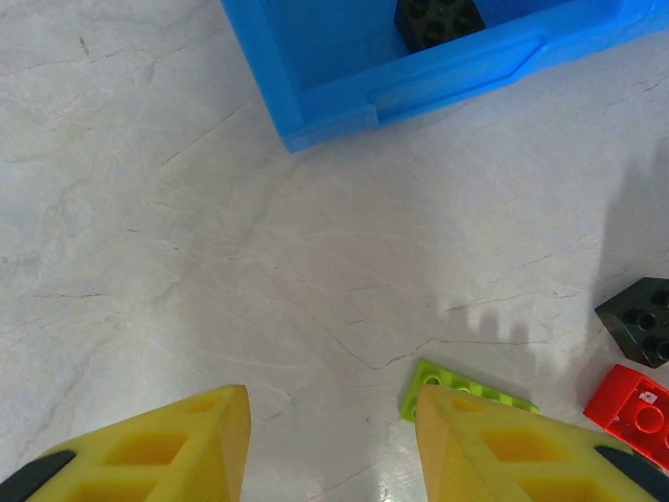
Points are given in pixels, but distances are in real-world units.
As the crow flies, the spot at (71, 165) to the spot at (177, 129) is 6.4 cm.
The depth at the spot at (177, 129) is 22.6 cm.
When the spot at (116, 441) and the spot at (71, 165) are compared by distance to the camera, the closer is the spot at (116, 441).
